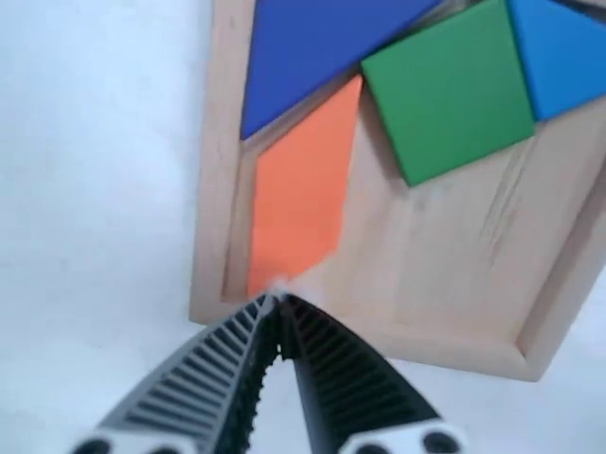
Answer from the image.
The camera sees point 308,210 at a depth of 12.5 cm.
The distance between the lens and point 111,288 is 14.3 cm.
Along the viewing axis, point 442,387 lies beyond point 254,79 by 5.1 cm.
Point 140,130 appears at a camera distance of 12.1 cm.
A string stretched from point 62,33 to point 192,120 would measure 3.8 cm.
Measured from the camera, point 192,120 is 11.9 cm away.
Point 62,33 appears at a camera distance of 11.0 cm.
